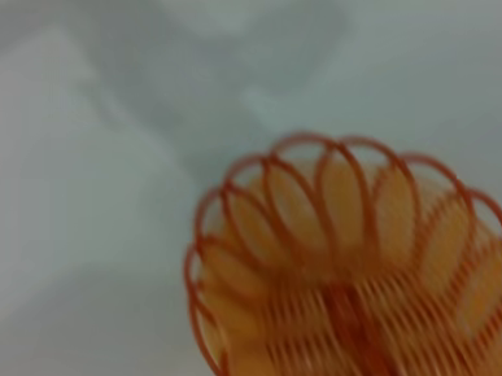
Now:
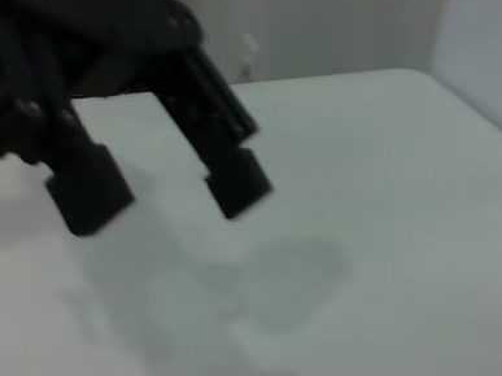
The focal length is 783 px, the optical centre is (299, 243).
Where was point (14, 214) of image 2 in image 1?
[14, 14]
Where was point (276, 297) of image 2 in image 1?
[277, 58]
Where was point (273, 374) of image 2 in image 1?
[279, 127]
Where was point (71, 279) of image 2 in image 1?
[79, 67]
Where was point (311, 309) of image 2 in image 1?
[312, 64]
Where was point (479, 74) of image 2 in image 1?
out of view
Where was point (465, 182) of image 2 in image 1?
out of view
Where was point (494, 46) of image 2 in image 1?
out of view
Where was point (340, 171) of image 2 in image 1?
out of view
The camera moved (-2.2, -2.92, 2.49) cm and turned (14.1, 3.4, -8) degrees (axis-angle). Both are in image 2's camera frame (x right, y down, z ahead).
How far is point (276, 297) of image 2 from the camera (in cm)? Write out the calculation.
Same point in image 1: (277, 58)
Lens distortion: small
Corrected for the turn = (277, 58) rotated by (-14.1, -3.4, 8) degrees = (244, 249)
Disparity in y = 249 - 297 = -48 px
Pixels from centre = 249 - 243 = 6 px
Depth = (focal length × move down - pixels from centre × move ahead) / disparity = (783 × (-2.92) - 6 × 2.49) / (-48) = (-2286.36 - 14.94) / (-48) = -2301.3 / (-48) = 47.9 cm
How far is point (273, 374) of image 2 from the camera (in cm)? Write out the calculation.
Same point in image 1: (279, 127)
Lens distortion: small
Corrected for the turn = (279, 127) rotated by (-14.1, -3.4, 8) degrees = (235, 315)
Disparity in y = 315 - 374 = -59 px
Pixels from centre = 315 - 243 = 72 px
Depth = (focal length × move down - pixels from centre × move ahead) / disparity = (783 × (-2.92) - 72 × 2.49) / (-59) = (-2286.36 - 179.28) / (-59) = -2465.64 / (-59) = 41.8 cm
